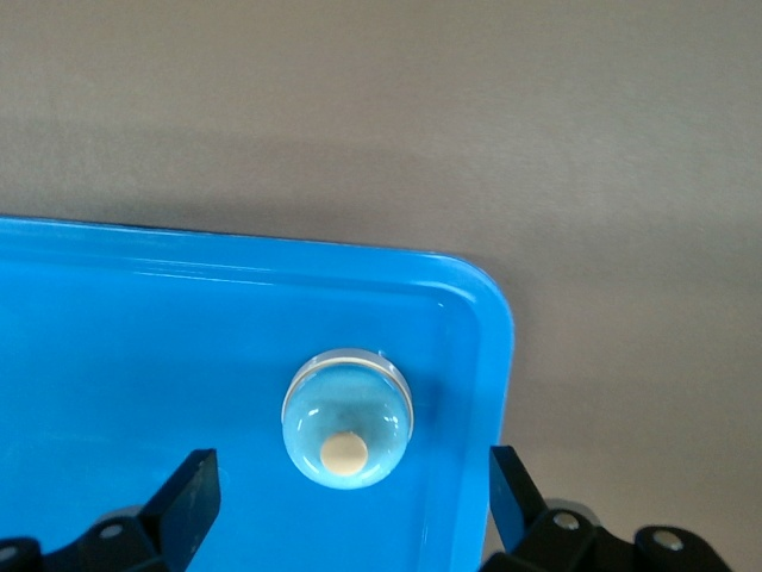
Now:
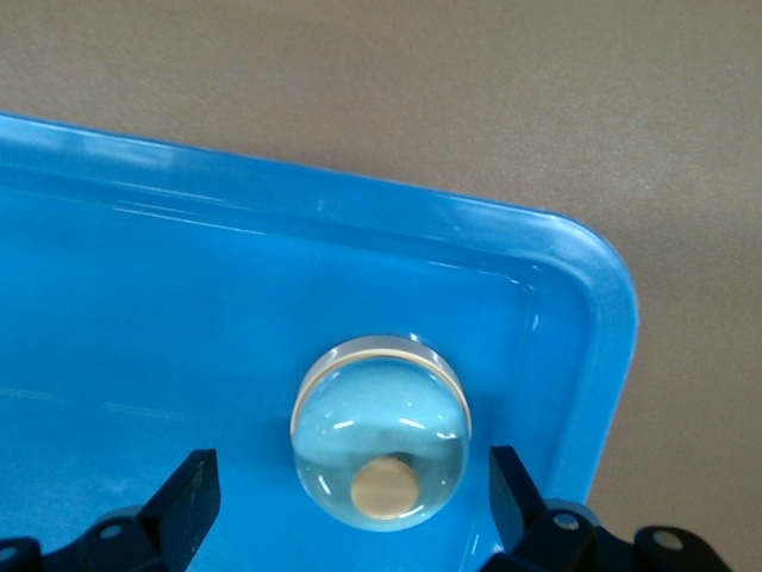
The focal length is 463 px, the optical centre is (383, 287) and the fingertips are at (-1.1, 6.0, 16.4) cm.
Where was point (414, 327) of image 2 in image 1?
[366, 339]
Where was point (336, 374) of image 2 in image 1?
[310, 377]
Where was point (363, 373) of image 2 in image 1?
[328, 375]
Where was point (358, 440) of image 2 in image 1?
[324, 423]
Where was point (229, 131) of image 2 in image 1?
[223, 214]
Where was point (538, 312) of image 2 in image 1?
[450, 322]
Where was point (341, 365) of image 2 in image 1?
[313, 370]
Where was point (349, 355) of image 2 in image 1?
[319, 363]
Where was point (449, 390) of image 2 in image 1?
[390, 383]
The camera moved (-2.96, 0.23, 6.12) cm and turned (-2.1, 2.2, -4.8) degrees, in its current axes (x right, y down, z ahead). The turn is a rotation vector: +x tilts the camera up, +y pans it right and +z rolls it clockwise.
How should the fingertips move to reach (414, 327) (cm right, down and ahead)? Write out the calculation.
In image 1: (366, 339)
Lens distortion: small
Corrected for the turn = (366, 339) rotated by (2.1, -2.2, 4.8) degrees = (345, 320)
Disparity in x = 345 − 414 = -69 px
Pixels from centre = 345 − 383 = -38 px
Depth = (focal length × move right − pixels from centre × move ahead) ÷ disparity = (463 × (-2.96) − (-38) × 6.12) ÷ (-69) = (-1370.48 − (-232.56)) ÷ (-69) = -1137.92 ÷ (-69) = 16.5 cm
Right of the camera = (x − centre x) × depth ÷ focal length = (414 − 383) × 16.5 ÷ 463 = 1.1 cm
Down from the camera = (y − centre y) × depth ÷ focal length = (327 − 287) × 16.5 ÷ 463 = 1.4 cm
Offset = (right, down, depth) − fingertips = (1.1, 1.4, 16.5) − (-1.1, 6.0, 16.4) = (2.2, -4.6, 0.1) cm
Is that point where the fingertips would close? no
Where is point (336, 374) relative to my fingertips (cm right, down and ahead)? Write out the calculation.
In image 1: (310, 377)
Lens distortion: small
Corrected for the turn = (310, 377) rotated by (2.1, -2.2, 4.8) degrees = (286, 353)
Disparity in x = 286 − 336 = -50 px
Pixels from centre = 286 − 383 = -97 px
Depth = (focal length × move right − pixels from centre × move ahead) ÷ disparity = (463 × (-2.96) − (-97) × 6.12) ÷ (-50) = (-1370.48 − (-593.64)) ÷ (-50) = -776.84 ÷ (-50) = 15.5 cm
Right of the camera = (x − centre x) × depth ÷ focal length = (336 − 383) × 15.5 ÷ 463 = -1.6 cm
Down from the camera = (y − centre y) × depth ÷ focal length = (374 − 287) × 15.5 ÷ 463 = 2.9 cm
Offset = (right, down, depth) − fingertips = (-1.6, 2.9, 15.5) − (-1.1, 6.0, 16.4) = (-0.5, -3.1, -0.9) cm
Is that point where the fingertips would close? no
